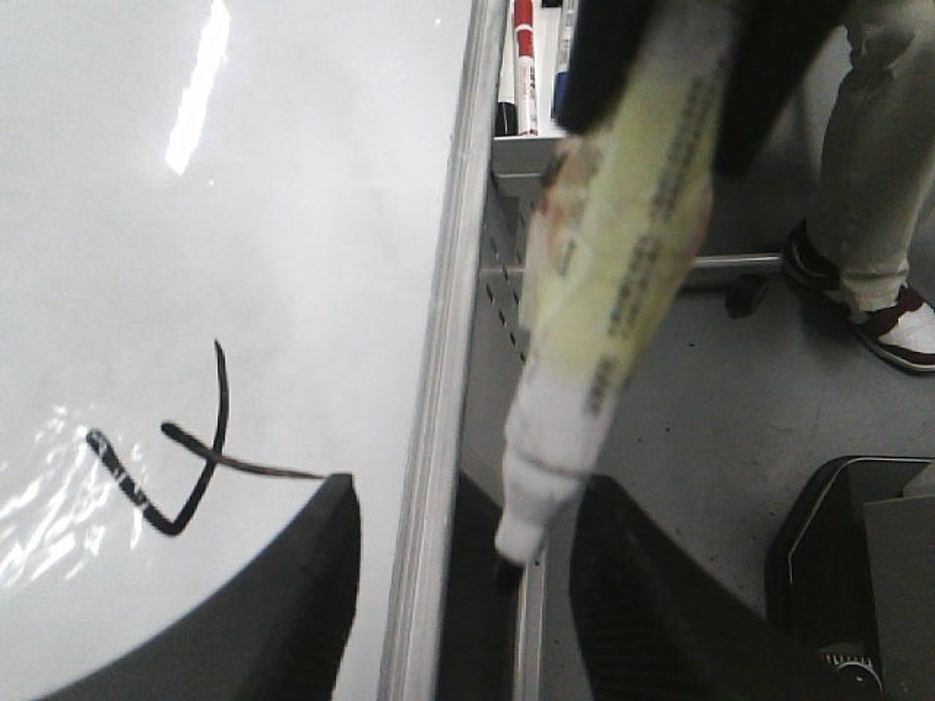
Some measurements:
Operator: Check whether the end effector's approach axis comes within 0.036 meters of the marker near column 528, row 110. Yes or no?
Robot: no
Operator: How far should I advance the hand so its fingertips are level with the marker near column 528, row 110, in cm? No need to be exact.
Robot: 44 centimeters
